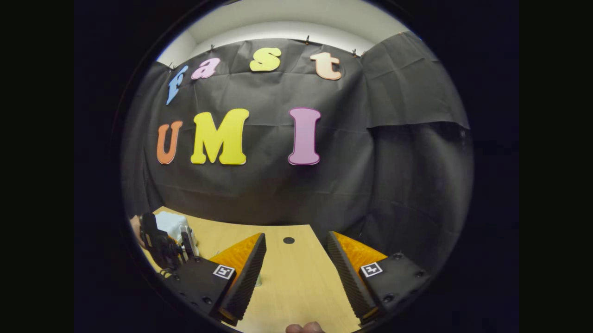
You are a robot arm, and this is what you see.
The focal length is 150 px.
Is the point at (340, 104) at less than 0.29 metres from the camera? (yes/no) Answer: no
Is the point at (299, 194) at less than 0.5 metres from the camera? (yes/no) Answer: no
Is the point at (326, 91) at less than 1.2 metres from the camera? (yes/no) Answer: yes
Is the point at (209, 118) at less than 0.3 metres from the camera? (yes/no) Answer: no
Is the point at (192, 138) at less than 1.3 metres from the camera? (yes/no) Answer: yes
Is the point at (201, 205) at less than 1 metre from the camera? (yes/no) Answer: yes
